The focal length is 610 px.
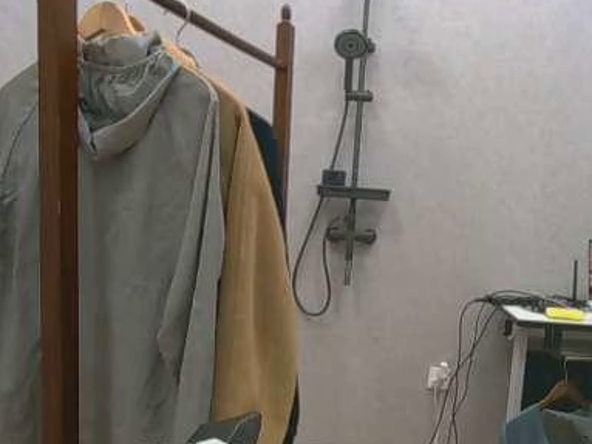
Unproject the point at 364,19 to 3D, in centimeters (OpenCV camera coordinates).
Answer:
(26.1, -75.4, 234.4)

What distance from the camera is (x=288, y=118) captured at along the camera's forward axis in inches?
64.15

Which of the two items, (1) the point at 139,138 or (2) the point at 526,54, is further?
(2) the point at 526,54

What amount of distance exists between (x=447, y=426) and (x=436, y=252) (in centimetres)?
70.6

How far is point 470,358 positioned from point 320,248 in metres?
0.742

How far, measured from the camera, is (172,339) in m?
0.896

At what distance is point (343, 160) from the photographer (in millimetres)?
2410

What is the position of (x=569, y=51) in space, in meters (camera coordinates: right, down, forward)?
(1.049, -0.656, 2.292)

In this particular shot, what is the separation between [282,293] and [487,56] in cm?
170.5

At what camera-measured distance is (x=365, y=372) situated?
2.419 metres

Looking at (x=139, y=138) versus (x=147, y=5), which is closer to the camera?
(x=139, y=138)

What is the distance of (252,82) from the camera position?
96.67 inches

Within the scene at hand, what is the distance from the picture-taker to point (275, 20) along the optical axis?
2.422 m

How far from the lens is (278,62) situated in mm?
1583

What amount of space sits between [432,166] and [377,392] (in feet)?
3.058

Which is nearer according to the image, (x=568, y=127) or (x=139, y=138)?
(x=139, y=138)

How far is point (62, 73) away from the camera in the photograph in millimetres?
934

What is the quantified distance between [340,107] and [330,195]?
0.363m

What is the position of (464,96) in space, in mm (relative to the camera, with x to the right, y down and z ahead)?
(653, -484, 2349)

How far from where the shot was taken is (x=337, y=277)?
7.950 feet

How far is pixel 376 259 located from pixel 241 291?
1.503 meters
